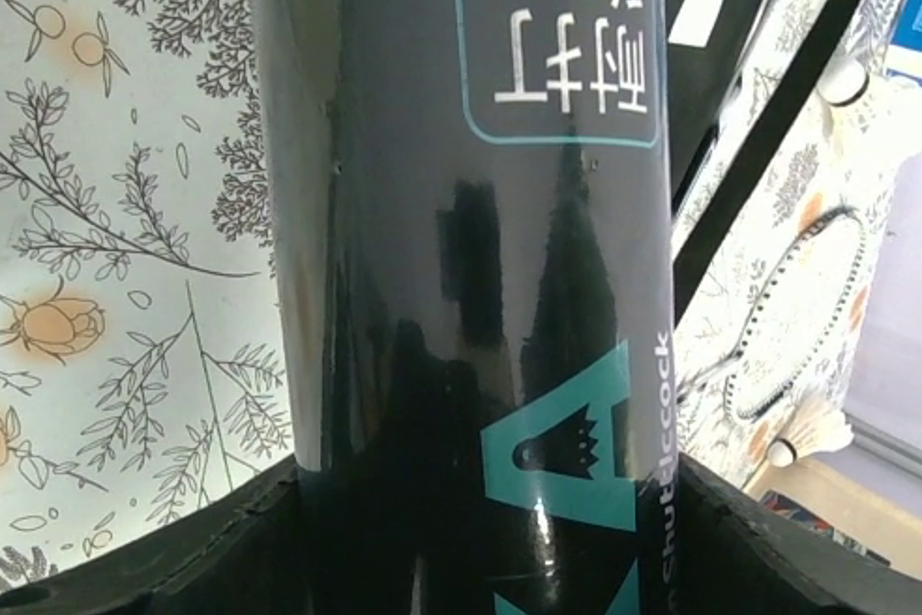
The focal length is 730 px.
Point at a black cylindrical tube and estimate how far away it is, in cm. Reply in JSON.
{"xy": [460, 60], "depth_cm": 8.9}
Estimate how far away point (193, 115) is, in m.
0.184
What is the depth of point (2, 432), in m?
0.185
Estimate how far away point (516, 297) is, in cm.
9.5
